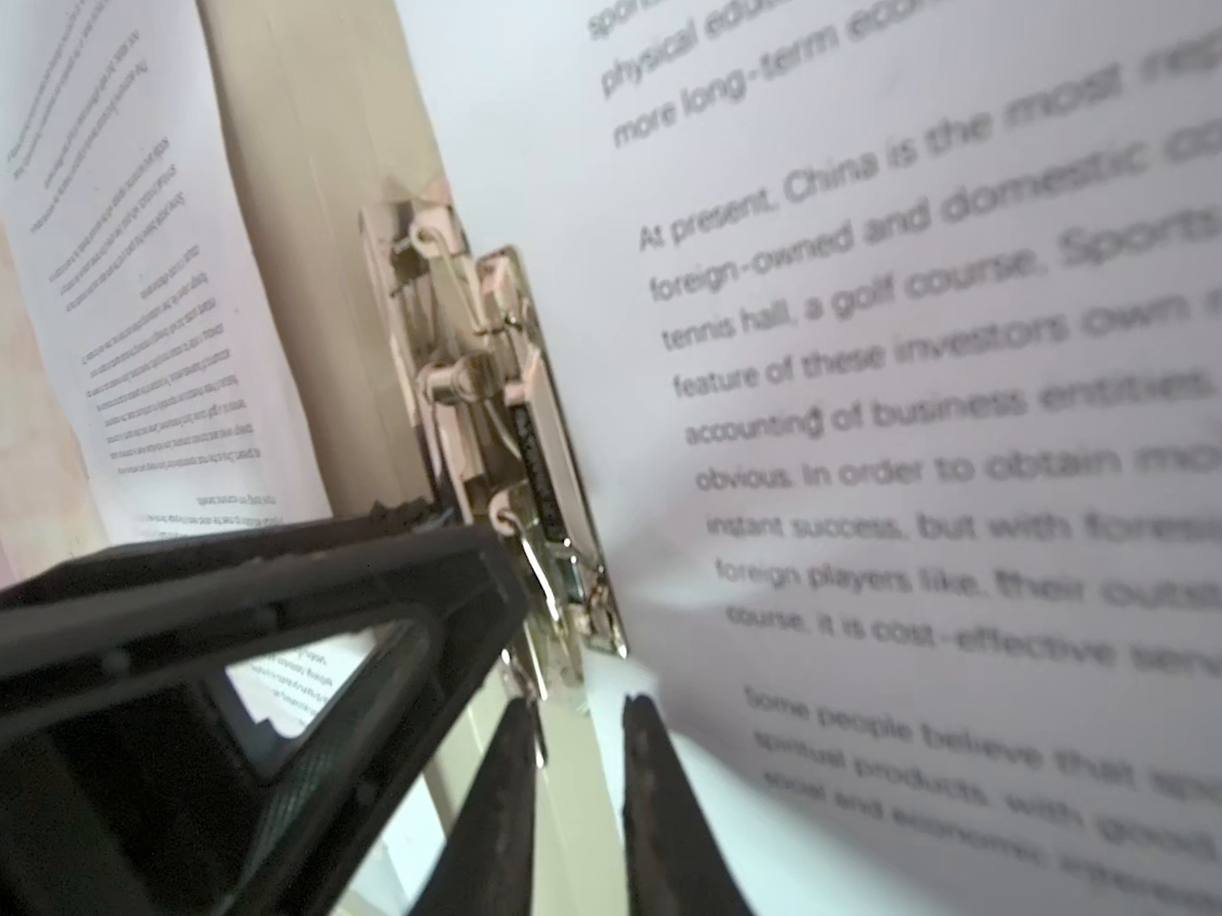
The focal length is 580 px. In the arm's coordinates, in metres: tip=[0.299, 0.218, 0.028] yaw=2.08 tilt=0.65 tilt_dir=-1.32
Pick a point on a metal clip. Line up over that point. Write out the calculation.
Metal clip: at (487, 418)
Spot straight below the gripper: (616, 676)
Offset right in the picture ≈ -0.025 m
Offset up in the picture ≈ 0.043 m
Picture right, in the arm's axes = (cos(yaw), sin(yaw)) = (cos(2.08), sin(2.08)) = (-0.487, 0.873)
Picture up, in the arm's axes = (-sin(yaw), cos(yaw)) = (-0.873, -0.487)
Move = offset right × picture right + offset up × picture up = -0.025 × (-0.487, 0.873) + 0.043 × (-0.873, -0.487) = (-0.025, -0.043) m
Target = tip + move = (0.299, 0.218) + (-0.025, -0.043) = (0.274, 0.175) m
Distance to move = √((-0.025)² + (-0.043)²) = 0.050 m
Lined up before the move (within 0.02 m)? 0.050 ≥ 0.02, so no
